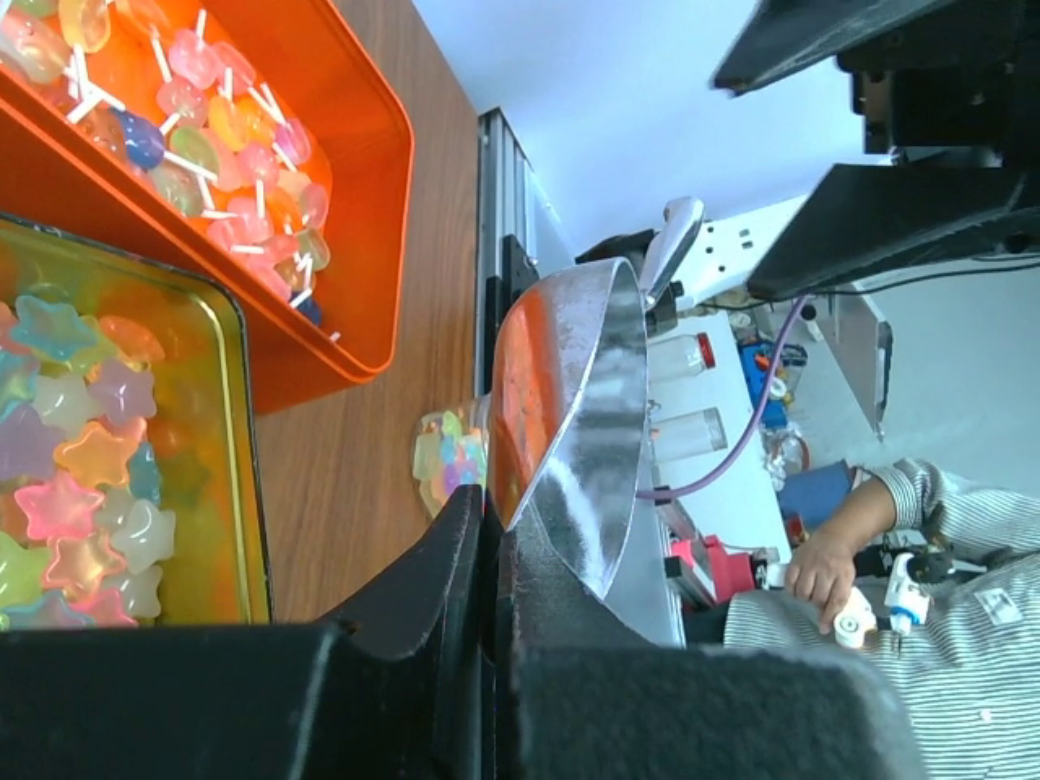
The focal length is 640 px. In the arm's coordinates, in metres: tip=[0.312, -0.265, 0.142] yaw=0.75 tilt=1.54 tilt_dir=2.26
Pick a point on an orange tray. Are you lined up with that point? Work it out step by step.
Orange tray: pixel (59, 179)
Spot straight below the gripper: (148, 587)
Offset right in the picture ~ -0.085 m
Offset up in the picture ~ 0.075 m
Picture right, in the arm's axes = (cos(yaw), sin(yaw)) = (cos(0.75), sin(0.75)) = (0.732, 0.682)
Picture up, in the arm's axes = (-sin(yaw), cos(yaw)) = (-0.682, 0.732)
Move = offset right * picture right + offset up * picture up = -0.085 * (0.732, 0.682) + 0.075 * (-0.682, 0.732) = (-0.113, -0.003) m
Target = tip + move = (0.312, -0.265) + (-0.113, -0.003) = (0.199, -0.268) m
Distance to move = sqrt((-0.113)**2 + (-0.003)**2) = 0.113 m
Lined up (within 0.02 m)? 0.113 >= 0.02, so no
